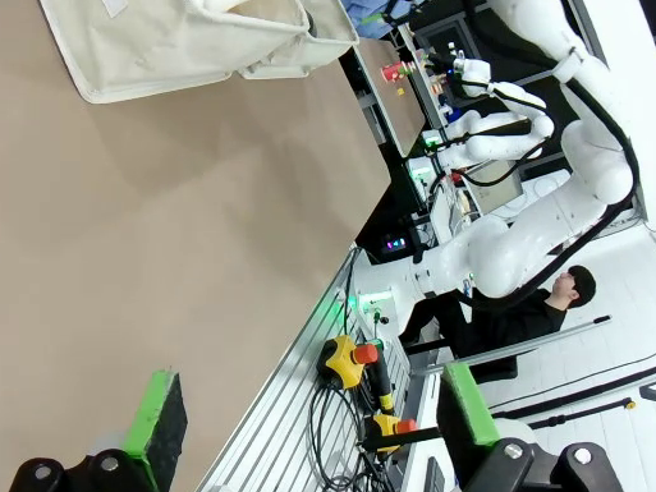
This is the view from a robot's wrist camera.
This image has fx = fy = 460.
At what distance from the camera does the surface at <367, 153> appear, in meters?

1.064m

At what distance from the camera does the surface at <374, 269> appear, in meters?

1.139m

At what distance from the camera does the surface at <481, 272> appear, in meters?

0.982m

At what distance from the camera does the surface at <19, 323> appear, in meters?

0.250m

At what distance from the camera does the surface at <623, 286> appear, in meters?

3.262m

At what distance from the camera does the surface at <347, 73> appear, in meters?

2.059m

